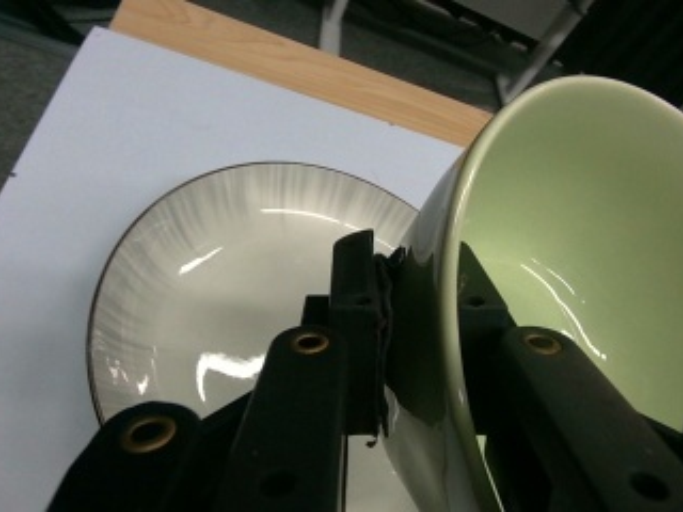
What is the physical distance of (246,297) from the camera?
21.2 cm

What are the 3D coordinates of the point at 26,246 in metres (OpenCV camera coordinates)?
(-0.130, -0.004, 0.195)

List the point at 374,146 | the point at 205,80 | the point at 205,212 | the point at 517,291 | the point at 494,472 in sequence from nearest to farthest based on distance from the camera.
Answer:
the point at 494,472 < the point at 517,291 < the point at 205,212 < the point at 205,80 < the point at 374,146

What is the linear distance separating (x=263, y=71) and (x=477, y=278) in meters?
0.31

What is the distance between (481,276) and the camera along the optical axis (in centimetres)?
8.9

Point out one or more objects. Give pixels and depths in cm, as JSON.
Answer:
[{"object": "bowl", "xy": [630, 244], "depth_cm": 17.0}, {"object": "plate", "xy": [225, 265], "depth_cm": 21.5}, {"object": "ceramic", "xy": [415, 321], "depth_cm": 8.4}]

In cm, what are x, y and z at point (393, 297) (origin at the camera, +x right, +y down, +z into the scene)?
(1.1, 0.9, 9.6)

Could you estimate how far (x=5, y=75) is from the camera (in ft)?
3.31

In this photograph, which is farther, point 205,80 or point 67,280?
point 205,80

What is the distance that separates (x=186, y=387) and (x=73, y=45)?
1.25m

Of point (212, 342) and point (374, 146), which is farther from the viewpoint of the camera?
point (374, 146)

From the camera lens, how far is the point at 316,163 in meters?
0.29

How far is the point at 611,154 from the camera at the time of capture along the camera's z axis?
0.507 feet

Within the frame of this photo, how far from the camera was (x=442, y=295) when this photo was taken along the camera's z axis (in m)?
0.08

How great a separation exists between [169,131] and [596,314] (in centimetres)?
23.0

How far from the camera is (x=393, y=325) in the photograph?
93 millimetres

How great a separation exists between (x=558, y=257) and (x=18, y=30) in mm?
1341

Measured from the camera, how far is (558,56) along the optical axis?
2067mm
